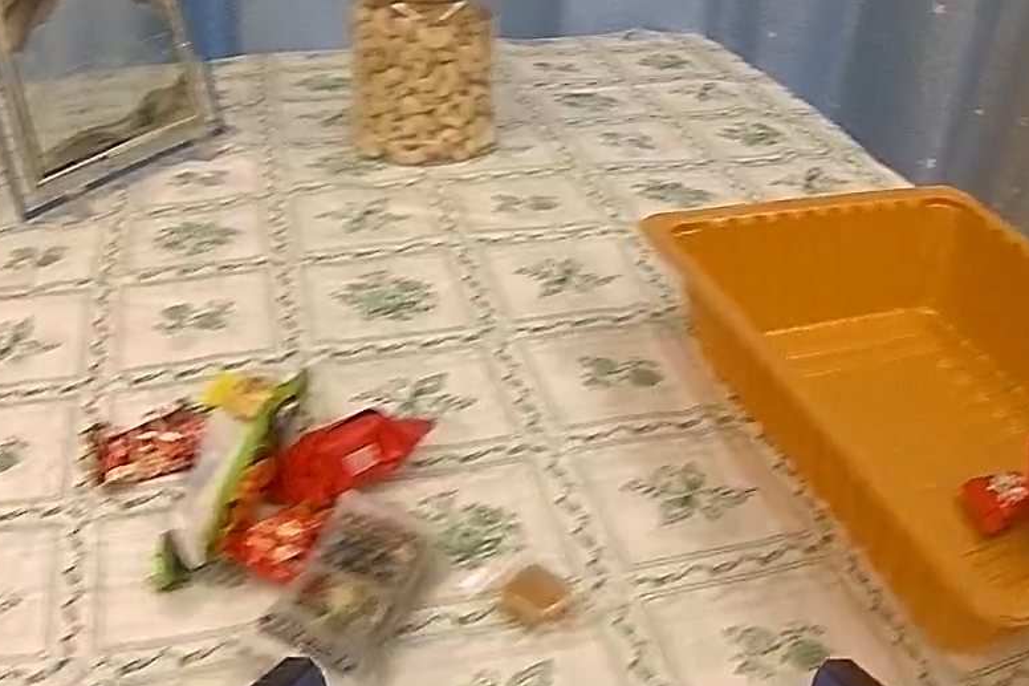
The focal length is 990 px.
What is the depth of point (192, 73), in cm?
60.7
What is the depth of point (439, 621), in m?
0.347
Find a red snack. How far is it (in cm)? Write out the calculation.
Location: (349, 454)
Endpoints: (275, 489), (417, 418)
Size in the image = √((417 - 275)² + (489 - 418)²) = 159 px
Physical size ≈ 6.3 cm
Distance from the camera = focal length · physical size / size in the image = 990 · 6.3 / 159 = 39.2 cm
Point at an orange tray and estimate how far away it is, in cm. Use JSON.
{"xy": [895, 335], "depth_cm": 51.6}
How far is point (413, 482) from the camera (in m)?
0.401
